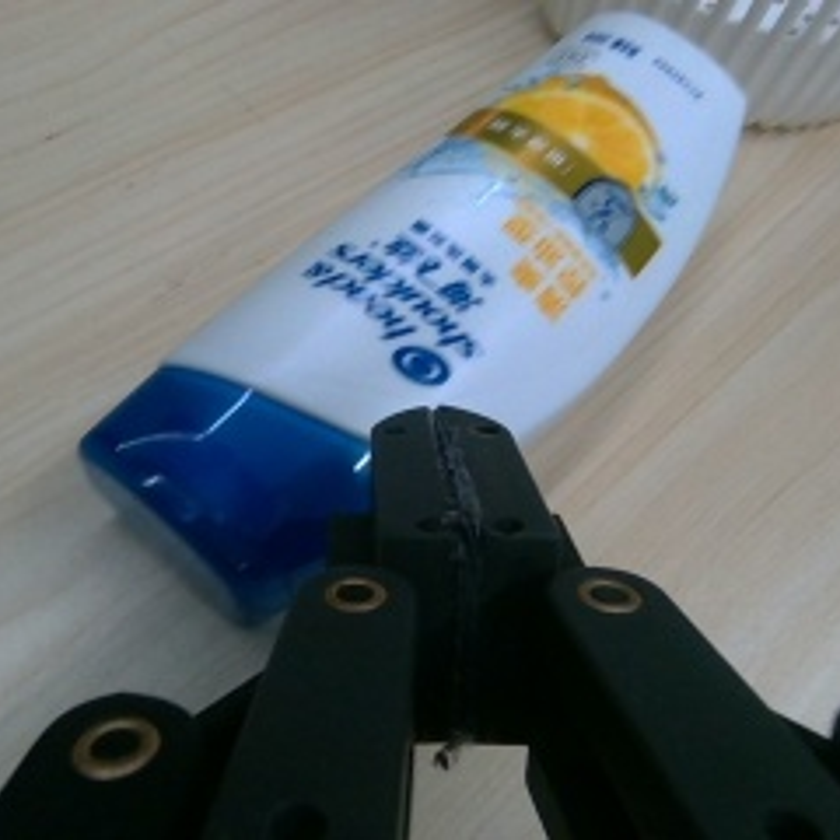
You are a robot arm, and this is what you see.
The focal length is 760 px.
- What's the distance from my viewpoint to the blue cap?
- around 12.0 centimetres
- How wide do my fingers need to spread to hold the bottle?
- around 5.4 centimetres
